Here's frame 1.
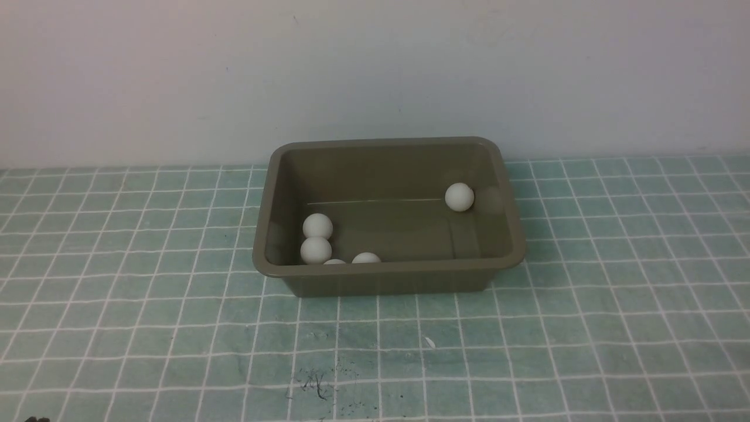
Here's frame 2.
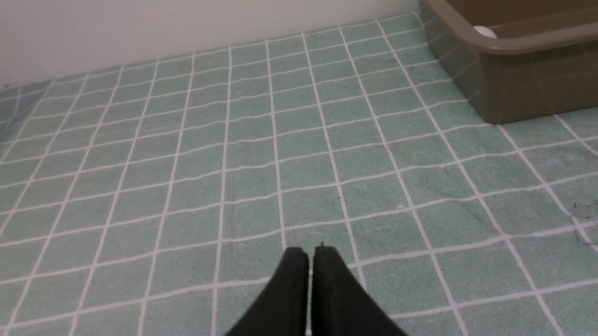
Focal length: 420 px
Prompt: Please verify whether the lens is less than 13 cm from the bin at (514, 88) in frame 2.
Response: No.

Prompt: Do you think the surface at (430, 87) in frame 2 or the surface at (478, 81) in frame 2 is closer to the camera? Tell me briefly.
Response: Should be the surface at (478, 81) in frame 2.

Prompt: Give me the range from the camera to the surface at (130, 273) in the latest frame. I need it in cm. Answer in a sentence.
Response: The surface at (130, 273) in the latest frame sits about 29.6 cm away.

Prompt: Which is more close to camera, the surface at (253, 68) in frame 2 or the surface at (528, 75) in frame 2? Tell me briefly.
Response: The surface at (528, 75) in frame 2.

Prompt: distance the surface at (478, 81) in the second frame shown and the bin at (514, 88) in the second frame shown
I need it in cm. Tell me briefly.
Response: roughly 2.6 cm

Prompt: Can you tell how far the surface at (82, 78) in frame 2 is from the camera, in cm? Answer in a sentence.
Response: I'd estimate 54.5 cm.

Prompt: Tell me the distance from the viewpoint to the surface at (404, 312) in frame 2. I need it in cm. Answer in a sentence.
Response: The camera is 24.4 cm from the surface at (404, 312) in frame 2.

